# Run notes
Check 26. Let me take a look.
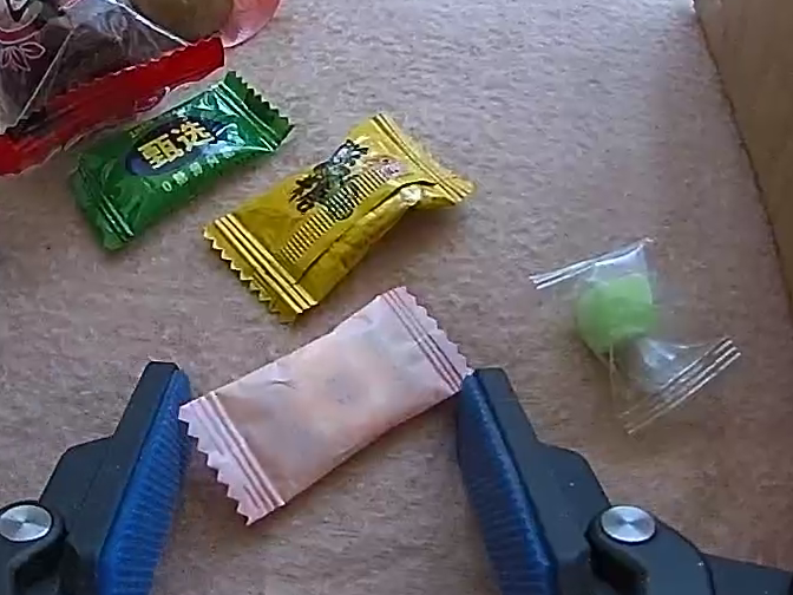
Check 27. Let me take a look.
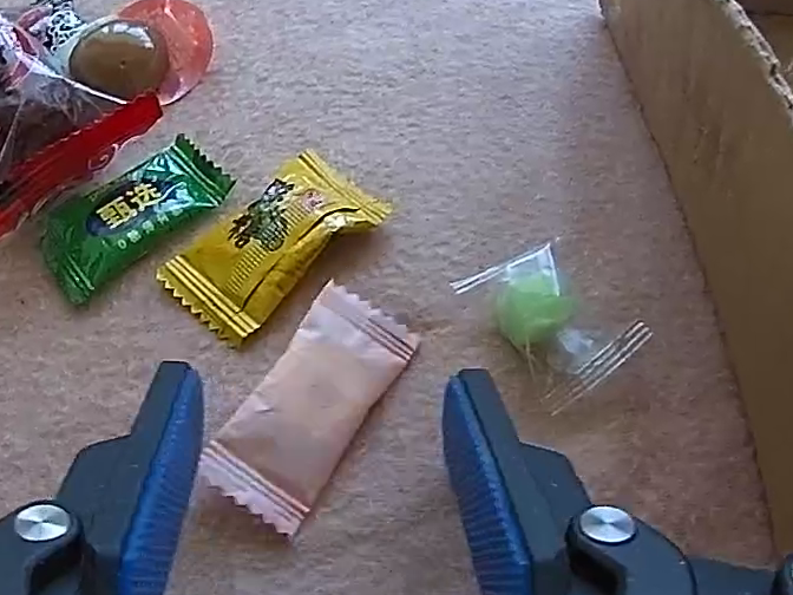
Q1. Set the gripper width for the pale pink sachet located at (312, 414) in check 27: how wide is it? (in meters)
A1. 0.021 m

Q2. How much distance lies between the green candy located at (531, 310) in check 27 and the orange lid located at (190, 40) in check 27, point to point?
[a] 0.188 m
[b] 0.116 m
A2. [b]

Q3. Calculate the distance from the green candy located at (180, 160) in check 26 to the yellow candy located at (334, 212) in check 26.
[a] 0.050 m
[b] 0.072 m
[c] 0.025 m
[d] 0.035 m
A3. [d]

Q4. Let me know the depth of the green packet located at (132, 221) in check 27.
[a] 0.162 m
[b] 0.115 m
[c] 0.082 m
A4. [a]

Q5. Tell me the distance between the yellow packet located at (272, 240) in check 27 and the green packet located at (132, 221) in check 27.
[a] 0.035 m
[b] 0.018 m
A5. [a]

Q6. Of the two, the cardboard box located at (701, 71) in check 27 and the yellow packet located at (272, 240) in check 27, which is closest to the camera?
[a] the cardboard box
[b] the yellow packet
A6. [a]

